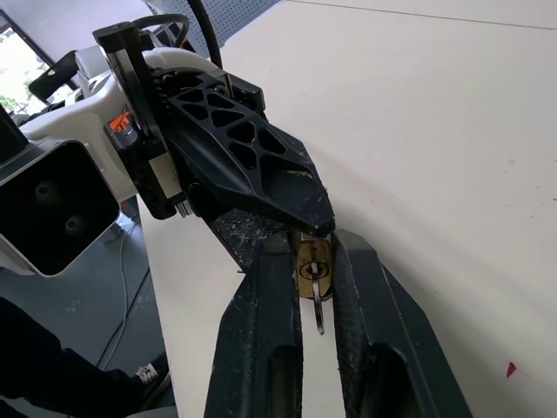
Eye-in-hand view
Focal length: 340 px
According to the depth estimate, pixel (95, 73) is 18 centimetres from the camera.
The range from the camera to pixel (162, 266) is 30 centimetres.
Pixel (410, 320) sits 6 centimetres from the camera.
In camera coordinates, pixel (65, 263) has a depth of 13 centimetres.
